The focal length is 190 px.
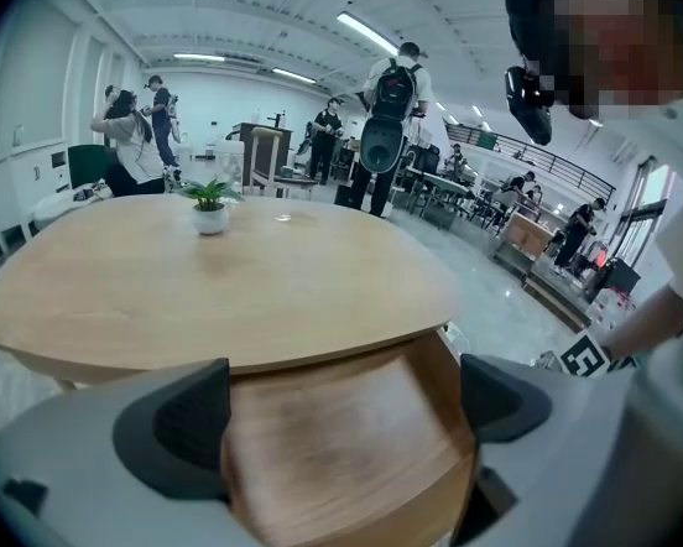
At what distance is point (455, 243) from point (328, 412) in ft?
9.30

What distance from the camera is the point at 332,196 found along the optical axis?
2817 mm

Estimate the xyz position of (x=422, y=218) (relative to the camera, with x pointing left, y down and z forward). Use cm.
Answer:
(-149.6, -102.0, 319.3)

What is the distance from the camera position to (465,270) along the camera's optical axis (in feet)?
5.51

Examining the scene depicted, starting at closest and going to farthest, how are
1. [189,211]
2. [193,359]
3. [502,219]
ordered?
[193,359], [189,211], [502,219]

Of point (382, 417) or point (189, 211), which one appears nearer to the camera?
point (382, 417)

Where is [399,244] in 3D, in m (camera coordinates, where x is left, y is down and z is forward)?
(-0.144, -0.073, 0.450)

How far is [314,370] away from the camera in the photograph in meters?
0.26

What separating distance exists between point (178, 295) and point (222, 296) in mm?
51

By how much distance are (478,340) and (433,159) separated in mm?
3889

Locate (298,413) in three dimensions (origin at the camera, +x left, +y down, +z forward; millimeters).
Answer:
(57, 184, 210)

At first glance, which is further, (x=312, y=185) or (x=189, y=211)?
(x=312, y=185)

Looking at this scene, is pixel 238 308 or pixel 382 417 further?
pixel 382 417

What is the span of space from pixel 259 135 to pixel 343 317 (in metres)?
1.17

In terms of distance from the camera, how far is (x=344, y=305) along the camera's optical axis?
22.8 centimetres

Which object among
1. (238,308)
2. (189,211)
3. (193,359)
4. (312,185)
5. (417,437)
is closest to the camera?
(193,359)

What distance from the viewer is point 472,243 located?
269.9 cm

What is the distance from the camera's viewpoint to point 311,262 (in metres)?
0.29

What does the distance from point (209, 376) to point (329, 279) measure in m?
0.20

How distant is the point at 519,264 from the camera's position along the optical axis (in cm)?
202.0

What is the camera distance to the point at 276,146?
858 millimetres

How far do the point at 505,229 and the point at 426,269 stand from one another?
2.67m

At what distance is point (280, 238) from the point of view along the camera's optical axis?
1.073 ft
